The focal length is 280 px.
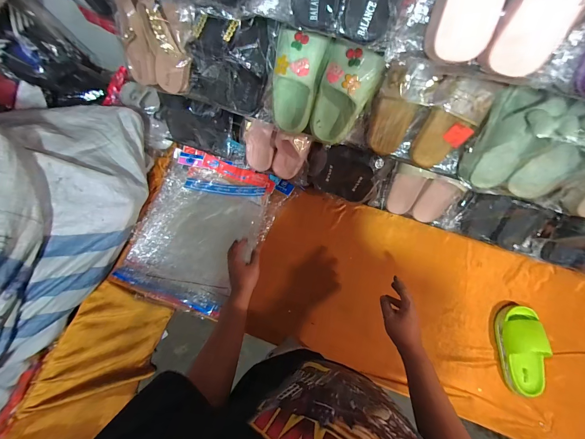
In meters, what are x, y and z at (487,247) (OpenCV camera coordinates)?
(0.634, 0.090, 0.898)

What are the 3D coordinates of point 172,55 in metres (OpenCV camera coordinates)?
(-0.264, -0.361, 0.610)

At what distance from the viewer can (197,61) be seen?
0.606 meters

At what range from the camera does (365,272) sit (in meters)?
0.896

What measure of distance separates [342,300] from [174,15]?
0.857m

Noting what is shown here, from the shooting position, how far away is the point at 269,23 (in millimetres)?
524

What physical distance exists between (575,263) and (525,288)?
149mm

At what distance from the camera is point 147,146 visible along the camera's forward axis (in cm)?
102.0

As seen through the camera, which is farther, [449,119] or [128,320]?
[128,320]

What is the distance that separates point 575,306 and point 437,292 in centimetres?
40.2

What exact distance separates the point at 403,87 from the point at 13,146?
0.854 metres

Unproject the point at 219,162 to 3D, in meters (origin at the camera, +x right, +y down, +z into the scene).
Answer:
(-0.246, -0.193, 0.932)

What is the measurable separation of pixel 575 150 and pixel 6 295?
1.151m

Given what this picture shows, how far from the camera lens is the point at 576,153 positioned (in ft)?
1.597

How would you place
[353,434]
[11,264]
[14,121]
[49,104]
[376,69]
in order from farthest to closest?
[49,104]
[14,121]
[11,264]
[376,69]
[353,434]

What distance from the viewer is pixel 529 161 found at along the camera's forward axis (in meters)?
0.521

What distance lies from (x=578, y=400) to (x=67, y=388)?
1.539m

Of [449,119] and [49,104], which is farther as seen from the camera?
[49,104]

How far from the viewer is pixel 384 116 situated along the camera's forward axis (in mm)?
574

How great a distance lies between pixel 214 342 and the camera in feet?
1.785

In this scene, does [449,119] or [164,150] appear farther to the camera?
[164,150]

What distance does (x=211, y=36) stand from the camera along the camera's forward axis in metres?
0.549

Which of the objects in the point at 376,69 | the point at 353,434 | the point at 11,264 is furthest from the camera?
the point at 11,264
